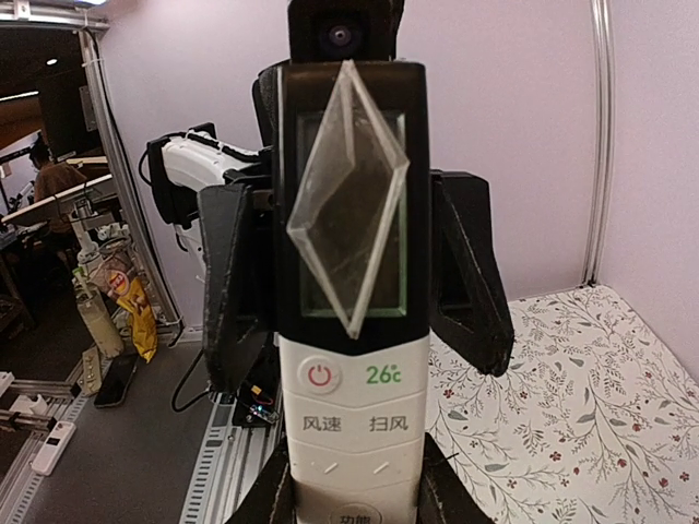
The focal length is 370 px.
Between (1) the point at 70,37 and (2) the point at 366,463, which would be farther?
(1) the point at 70,37

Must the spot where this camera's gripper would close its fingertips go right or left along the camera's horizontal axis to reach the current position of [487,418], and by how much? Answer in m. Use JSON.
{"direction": "right", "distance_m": 0.208}

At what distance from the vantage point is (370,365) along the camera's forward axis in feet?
0.219

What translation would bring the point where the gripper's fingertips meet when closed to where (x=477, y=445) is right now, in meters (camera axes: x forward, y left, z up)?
(0.378, -0.181, -0.217)

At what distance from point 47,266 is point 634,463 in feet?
13.528

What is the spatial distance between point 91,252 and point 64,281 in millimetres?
2627

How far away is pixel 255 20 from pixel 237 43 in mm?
53

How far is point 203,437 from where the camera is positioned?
54.7 centimetres

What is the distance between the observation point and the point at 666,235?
20.54 inches

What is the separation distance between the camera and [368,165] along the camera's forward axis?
2.41 inches

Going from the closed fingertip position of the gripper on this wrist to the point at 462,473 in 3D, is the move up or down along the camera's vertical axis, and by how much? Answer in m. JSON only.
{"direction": "down", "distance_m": 0.240}

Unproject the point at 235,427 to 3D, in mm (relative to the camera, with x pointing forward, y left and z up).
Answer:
(564, 195, -283)

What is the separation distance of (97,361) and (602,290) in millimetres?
1213

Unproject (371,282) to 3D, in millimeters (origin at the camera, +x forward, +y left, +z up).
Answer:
(64, -4, -4)

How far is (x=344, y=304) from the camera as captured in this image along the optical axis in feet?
0.212

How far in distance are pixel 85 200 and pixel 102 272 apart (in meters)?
0.226

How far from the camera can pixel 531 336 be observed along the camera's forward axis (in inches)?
25.73

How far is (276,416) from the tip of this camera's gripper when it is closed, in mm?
530

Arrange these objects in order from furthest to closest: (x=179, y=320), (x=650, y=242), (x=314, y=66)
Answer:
(x=179, y=320), (x=650, y=242), (x=314, y=66)

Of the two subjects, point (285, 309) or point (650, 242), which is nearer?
point (285, 309)

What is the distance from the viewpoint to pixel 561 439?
1.449 feet

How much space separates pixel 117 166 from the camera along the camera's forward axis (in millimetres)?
645

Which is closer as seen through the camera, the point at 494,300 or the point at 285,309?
the point at 285,309

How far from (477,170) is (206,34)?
1.917 feet

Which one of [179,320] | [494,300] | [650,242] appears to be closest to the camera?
[494,300]

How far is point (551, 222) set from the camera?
2.466ft

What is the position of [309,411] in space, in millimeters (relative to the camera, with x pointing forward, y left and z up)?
(69, 8, -30)
